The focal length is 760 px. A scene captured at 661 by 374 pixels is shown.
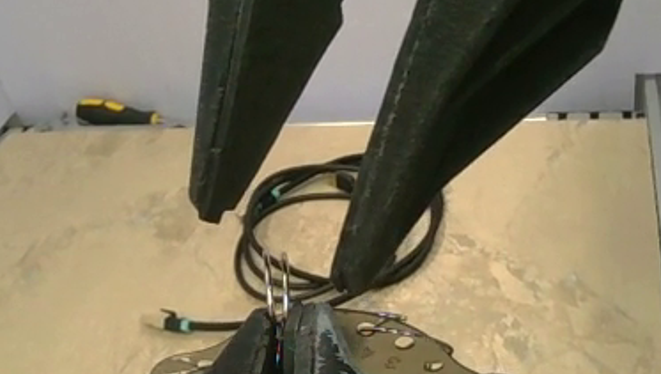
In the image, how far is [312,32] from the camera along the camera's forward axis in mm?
152

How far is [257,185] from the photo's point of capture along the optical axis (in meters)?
0.722

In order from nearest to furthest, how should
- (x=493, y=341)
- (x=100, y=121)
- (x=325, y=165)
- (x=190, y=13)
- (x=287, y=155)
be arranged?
(x=493, y=341) < (x=325, y=165) < (x=287, y=155) < (x=190, y=13) < (x=100, y=121)

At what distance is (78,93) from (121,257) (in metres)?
0.332

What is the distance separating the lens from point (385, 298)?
1.855ft

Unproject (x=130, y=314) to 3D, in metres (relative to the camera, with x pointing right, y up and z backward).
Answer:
(-0.160, -0.102, -0.608)

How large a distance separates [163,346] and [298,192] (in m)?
0.193

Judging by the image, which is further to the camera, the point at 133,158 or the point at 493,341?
the point at 133,158

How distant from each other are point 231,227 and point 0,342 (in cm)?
20.8

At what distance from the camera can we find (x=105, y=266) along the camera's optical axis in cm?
66.4

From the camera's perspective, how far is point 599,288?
1.752ft

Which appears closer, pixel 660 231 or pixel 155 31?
pixel 660 231

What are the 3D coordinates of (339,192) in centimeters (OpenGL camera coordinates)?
(0.8, -0.5, -68.1)

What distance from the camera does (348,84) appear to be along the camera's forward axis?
80.6 centimetres

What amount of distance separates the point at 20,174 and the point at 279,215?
32.7 centimetres

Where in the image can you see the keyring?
[277, 288]

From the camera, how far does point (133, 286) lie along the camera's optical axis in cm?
63.5

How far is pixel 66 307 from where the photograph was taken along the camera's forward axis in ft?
2.065
